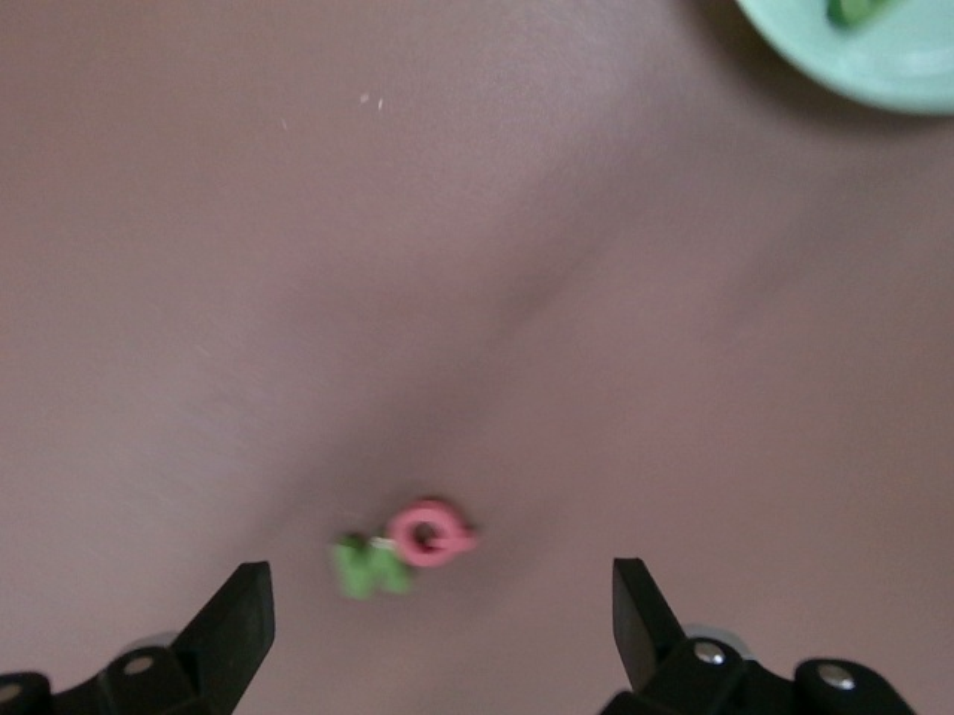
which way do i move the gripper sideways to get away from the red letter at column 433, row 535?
right
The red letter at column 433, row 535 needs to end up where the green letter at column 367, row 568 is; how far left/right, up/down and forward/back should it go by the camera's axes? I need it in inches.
left: 1.3, then down: 0.6, then back: 0.1
